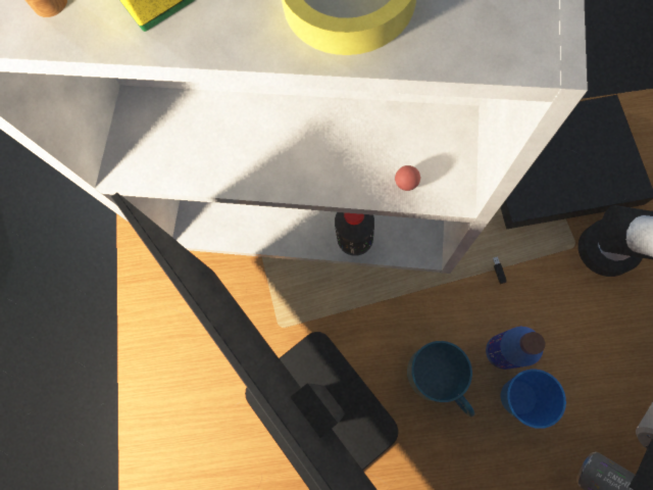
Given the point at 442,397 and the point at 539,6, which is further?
the point at 442,397

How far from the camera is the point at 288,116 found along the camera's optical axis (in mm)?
661

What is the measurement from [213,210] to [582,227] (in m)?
0.652

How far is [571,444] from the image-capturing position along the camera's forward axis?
79.4 cm

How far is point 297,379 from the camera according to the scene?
83.9 centimetres

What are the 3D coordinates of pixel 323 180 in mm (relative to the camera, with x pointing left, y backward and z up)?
(3, -633, 80)

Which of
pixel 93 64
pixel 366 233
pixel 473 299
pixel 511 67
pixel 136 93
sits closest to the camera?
pixel 511 67

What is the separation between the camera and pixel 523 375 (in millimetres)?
772

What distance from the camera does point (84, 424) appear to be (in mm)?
1460

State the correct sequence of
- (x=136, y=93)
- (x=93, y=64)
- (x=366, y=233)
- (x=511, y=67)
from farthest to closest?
(x=366, y=233) → (x=136, y=93) → (x=93, y=64) → (x=511, y=67)

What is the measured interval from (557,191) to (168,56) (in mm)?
710

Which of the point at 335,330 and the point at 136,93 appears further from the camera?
the point at 335,330

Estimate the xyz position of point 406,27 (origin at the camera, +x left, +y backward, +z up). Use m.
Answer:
(-0.058, -0.369, 0.158)

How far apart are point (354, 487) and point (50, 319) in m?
1.337

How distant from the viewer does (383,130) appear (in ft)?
2.121

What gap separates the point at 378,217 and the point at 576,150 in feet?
1.194

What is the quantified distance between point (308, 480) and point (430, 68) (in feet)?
2.182

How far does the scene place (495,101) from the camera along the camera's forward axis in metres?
0.553

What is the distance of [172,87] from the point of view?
682 millimetres

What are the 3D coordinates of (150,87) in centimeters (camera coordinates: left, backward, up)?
(23.7, -68.7, 21.3)

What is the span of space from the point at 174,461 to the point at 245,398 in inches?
5.84

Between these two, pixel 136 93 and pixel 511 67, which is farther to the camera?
pixel 136 93

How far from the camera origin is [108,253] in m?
1.600
